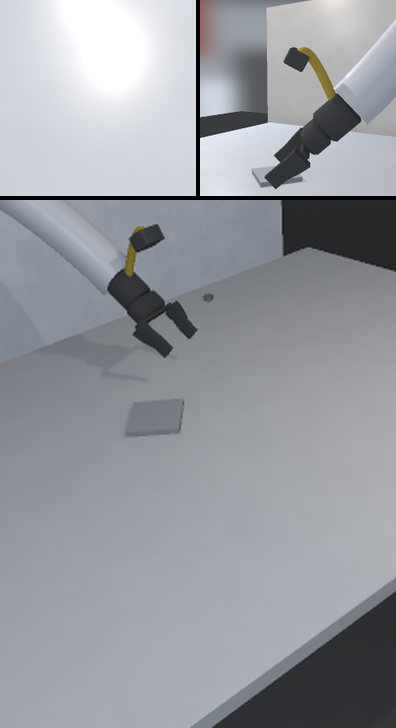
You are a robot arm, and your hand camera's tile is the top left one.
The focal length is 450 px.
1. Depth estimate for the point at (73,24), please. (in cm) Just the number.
26.7
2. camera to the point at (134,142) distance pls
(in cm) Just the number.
23.3
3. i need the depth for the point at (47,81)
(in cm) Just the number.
24.7
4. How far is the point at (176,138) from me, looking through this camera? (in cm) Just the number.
23.6
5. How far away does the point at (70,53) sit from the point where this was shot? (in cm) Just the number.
25.7
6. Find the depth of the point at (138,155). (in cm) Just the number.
23.0
